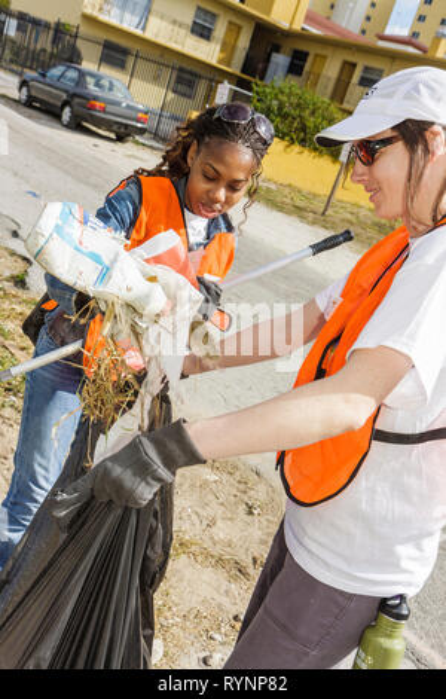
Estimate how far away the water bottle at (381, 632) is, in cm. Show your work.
Edges: (385, 599), (377, 669)
Real span ~ 16.4 cm
Apparent span = sqrt((385 - 377)**2 + (669 - 599)**2) = 70 px
Focal length ~ 620 px
Distance from the camera = focal length * real span / apparent span = 620 * 16.4 / 70 = 145.3 cm
